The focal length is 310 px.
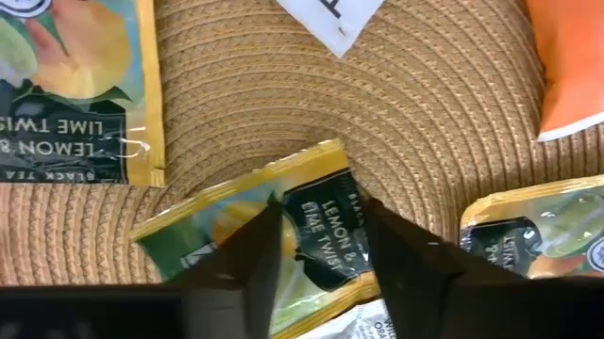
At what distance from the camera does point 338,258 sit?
0.113m

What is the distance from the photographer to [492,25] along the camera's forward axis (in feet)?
0.350

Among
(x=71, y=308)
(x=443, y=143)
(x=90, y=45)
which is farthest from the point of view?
(x=443, y=143)

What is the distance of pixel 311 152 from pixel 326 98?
20mm

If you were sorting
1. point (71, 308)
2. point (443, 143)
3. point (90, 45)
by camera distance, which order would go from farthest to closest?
point (443, 143), point (90, 45), point (71, 308)

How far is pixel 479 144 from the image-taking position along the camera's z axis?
11.9 centimetres

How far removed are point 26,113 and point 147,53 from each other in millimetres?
41

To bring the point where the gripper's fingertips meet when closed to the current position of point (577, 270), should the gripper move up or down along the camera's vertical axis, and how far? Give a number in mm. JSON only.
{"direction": "down", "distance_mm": 25}

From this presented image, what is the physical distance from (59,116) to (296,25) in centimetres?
8.0

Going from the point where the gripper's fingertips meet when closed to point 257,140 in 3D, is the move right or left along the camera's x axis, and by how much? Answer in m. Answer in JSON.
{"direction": "left", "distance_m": 0.026}

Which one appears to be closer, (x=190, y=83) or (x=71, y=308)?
(x=71, y=308)

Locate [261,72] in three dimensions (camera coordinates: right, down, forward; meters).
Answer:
(-0.013, -0.032, 0.102)

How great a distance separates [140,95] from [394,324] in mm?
103

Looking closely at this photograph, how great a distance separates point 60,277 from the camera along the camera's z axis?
0.112 m

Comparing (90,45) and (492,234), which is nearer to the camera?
(90,45)

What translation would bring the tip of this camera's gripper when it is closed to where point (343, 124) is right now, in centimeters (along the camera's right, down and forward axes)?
(0.5, -3.4, 0.2)

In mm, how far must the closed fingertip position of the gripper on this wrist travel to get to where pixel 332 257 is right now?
15

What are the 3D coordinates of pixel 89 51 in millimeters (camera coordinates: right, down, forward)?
(-63, -35, 91)

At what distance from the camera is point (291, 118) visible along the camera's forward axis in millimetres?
108

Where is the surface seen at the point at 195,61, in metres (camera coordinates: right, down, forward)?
(-0.034, -0.034, 0.098)

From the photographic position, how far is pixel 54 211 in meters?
0.107

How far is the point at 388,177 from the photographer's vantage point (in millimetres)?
118

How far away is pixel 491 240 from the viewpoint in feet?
0.398

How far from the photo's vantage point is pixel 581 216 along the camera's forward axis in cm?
12.3

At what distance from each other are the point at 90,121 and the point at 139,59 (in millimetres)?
25

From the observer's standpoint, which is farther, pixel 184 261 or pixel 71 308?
pixel 184 261

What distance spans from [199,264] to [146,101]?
6.1 cm
